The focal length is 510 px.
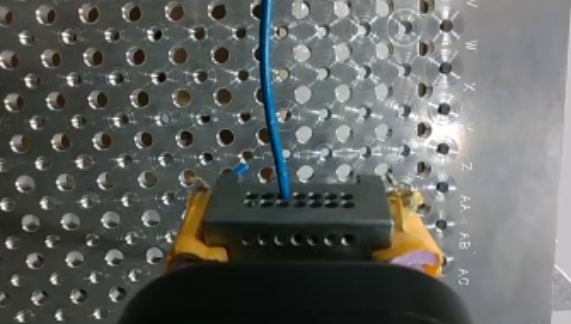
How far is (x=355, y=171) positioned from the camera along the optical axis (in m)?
0.274

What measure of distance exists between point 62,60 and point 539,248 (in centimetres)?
27.1

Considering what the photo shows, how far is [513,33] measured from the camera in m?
0.264

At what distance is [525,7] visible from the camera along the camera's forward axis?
0.262 meters

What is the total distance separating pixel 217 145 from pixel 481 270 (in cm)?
16.0

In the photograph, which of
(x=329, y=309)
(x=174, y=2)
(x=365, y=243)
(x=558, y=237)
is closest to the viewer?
(x=329, y=309)

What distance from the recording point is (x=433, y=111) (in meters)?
0.269

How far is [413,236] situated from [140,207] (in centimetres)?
18.9

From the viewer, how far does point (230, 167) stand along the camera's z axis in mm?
273

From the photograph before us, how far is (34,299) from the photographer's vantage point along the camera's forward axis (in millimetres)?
284

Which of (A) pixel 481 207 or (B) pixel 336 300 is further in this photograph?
(A) pixel 481 207

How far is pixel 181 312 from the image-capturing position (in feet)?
0.264

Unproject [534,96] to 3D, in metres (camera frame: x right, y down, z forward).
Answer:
(0.130, -0.034, 0.268)

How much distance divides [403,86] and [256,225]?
17.3 centimetres

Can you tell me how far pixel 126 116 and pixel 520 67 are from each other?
0.674 ft

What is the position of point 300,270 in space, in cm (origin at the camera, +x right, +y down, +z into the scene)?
(0.3, 1.9, 8.9)

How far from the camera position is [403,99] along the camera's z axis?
26.8 cm

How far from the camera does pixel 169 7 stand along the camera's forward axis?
262 mm

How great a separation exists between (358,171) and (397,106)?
4.0 centimetres

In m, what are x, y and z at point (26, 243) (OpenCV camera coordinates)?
(-0.138, 0.043, 0.278)

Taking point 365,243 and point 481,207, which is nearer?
point 365,243

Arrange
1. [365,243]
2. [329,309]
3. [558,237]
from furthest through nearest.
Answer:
[558,237], [365,243], [329,309]

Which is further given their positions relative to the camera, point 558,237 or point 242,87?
point 558,237
